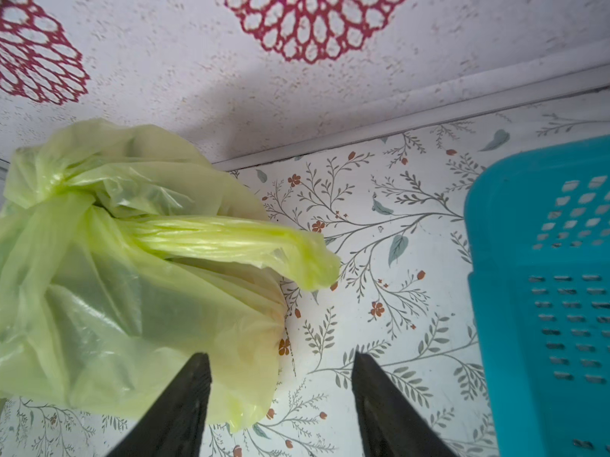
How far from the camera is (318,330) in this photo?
27.6 centimetres

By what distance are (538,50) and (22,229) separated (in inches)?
17.27

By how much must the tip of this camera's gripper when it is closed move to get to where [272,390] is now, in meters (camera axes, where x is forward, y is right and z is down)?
(0.142, -0.023, 0.090)

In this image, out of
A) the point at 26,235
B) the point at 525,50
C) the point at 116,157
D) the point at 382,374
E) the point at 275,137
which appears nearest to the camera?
the point at 382,374

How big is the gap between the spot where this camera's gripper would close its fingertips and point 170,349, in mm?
86

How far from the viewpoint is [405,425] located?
2.59 inches

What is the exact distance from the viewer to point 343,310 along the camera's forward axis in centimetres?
27.3

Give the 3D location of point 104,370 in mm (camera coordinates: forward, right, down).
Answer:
(130, -109, 72)

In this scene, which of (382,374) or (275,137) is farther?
(275,137)

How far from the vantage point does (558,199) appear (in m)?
0.17

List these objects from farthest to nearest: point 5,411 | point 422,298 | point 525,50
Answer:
point 5,411 → point 525,50 → point 422,298

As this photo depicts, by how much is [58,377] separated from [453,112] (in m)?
0.40

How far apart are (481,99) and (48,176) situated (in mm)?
389

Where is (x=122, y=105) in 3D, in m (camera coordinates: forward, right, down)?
(0.347, -0.267, -0.168)

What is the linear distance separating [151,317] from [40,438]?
0.52 meters

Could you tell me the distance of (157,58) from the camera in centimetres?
28.2

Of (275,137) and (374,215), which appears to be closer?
(374,215)

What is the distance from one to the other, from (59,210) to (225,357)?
0.13 meters

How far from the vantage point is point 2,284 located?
0.373 feet

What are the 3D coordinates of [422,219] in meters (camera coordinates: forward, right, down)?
(0.272, 0.117, -0.008)

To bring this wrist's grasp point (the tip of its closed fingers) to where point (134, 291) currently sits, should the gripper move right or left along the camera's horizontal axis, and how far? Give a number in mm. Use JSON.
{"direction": "left", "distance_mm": 86}

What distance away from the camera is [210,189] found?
0.18 meters

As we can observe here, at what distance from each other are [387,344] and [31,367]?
253 mm

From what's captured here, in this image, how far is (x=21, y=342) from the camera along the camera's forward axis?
11.3 centimetres

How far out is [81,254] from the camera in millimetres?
127

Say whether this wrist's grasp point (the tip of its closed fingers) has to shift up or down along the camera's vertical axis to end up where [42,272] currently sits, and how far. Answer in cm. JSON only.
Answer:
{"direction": "up", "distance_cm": 2.9}

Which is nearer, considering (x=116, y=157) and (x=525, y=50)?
(x=116, y=157)
